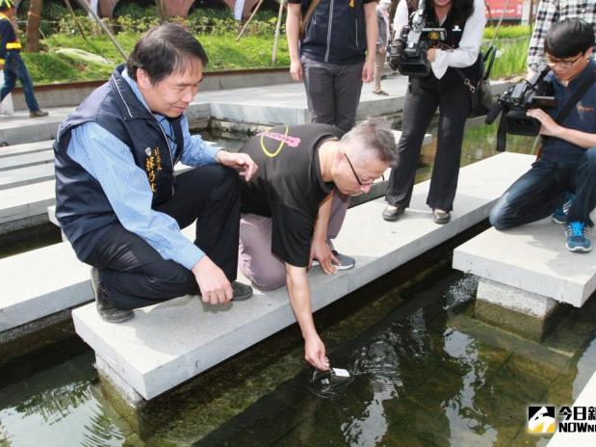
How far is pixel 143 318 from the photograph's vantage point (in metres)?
2.27

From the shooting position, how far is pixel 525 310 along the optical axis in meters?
2.77

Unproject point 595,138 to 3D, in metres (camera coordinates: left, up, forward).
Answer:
(-1.59, 0.45, 2.80)

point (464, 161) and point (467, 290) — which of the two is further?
point (464, 161)

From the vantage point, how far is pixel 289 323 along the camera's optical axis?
248cm

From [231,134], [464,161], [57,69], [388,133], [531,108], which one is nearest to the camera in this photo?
[388,133]

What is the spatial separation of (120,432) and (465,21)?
2.73 meters

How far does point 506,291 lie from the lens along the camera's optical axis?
9.24 ft

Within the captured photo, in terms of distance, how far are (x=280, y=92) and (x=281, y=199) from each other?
7.61 m

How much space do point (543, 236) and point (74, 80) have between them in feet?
27.1

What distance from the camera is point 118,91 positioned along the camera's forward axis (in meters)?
1.92

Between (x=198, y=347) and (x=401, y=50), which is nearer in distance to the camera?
(x=198, y=347)

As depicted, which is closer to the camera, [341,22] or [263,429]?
[263,429]

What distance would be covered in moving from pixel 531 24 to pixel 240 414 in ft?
74.6

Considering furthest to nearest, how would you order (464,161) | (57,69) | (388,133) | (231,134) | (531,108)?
(57,69) → (231,134) → (464,161) → (531,108) → (388,133)

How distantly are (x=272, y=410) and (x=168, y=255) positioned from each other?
78cm

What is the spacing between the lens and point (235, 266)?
2.36 meters

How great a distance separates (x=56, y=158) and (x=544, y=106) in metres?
2.46

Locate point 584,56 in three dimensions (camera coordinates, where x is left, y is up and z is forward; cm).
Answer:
(-147, 86, 270)

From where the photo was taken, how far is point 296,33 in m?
3.46

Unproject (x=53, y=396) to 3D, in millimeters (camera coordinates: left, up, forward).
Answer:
(1069, -755, 2290)

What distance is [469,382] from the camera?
90.8 inches

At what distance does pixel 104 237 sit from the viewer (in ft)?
6.62
